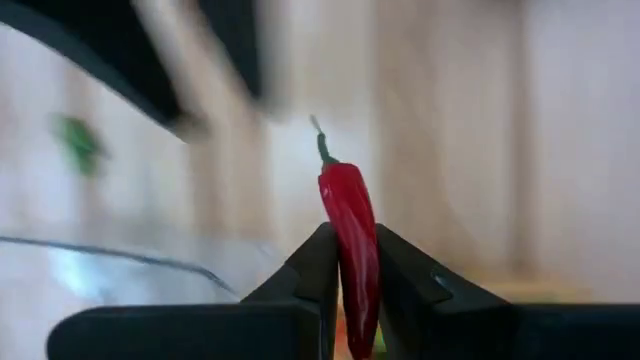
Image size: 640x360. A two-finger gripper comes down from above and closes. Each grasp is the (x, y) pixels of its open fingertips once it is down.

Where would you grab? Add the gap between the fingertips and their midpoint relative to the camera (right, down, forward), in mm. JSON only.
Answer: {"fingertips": [[92, 217], [133, 301]], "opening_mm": 83, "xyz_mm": [-185, 67, 284]}

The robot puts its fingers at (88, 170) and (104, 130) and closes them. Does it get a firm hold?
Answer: No

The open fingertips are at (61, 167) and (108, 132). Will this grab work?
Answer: Yes

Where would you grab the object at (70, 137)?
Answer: [[64, 170], [91, 104]]

